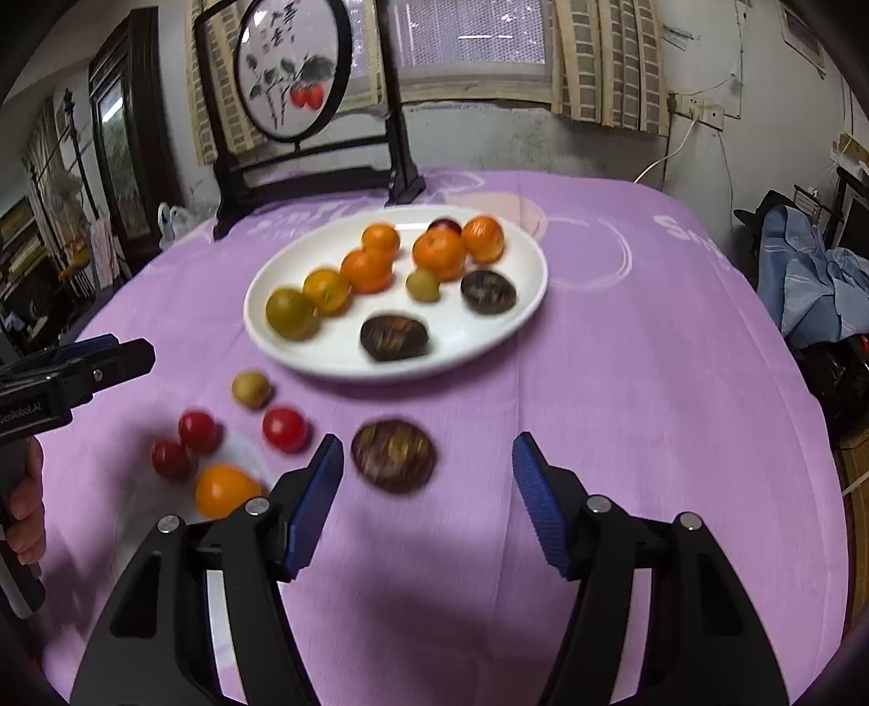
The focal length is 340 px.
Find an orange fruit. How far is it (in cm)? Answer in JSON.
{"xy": [481, 234], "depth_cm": 28.0}
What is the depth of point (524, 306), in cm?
22.1
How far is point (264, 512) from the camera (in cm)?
7.0
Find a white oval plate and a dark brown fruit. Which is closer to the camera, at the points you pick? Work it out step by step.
White oval plate: at (460, 334), depth ≈ 23.8 cm
Dark brown fruit: at (394, 454), depth ≈ 15.9 cm
Compare the depths: 15.9 < 23.8
Answer: dark brown fruit
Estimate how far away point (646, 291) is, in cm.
24.7
